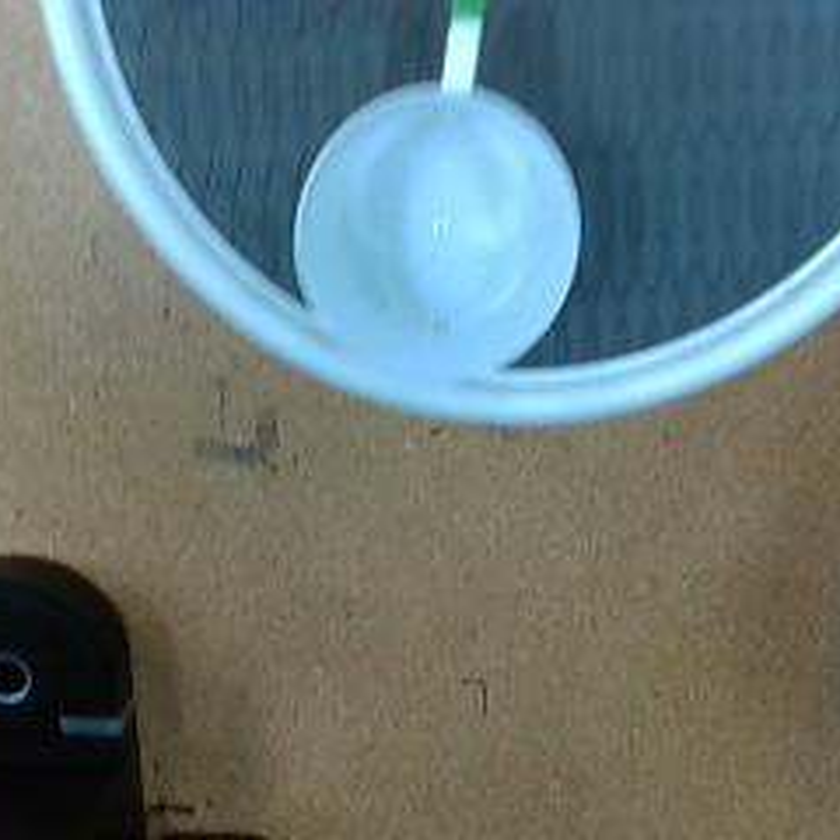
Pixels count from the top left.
(1) Tell me how wide the cup is. Measure in millimetres.
Solution: approximately 73 mm
